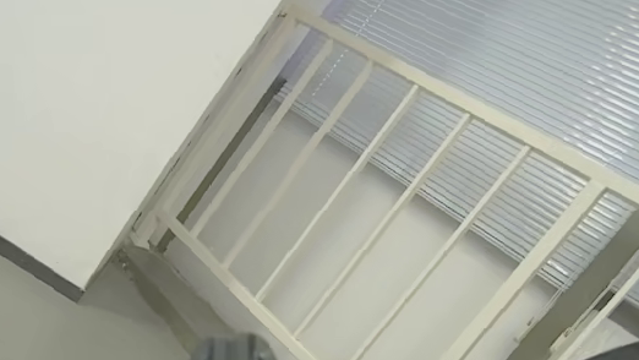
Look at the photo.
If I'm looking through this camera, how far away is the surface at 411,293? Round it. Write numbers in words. One hundred thirty-one centimetres.
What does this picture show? It shows a tilted view of a cream-white barred railing in front of a pale wall and a window covered by slatted blinds.
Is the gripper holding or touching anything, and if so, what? The gripper doesn't appear to be holding or touching anything that can be made out.
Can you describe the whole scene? The camera is tilted, looking at an off-white railing with several slim parallel bars. Behind it are a pale wall and a window with horizontal blinds, while a plain white surface with a dark strip along its bottom fills the left side. A blurry dark grey object pokes in at the bottom edge.
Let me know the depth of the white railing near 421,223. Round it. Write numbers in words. One hundred thirty-six centimetres.
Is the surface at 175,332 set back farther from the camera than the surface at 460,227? Yes.
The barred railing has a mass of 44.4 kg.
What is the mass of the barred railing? The barred railing has a mass of 44.4 kg.
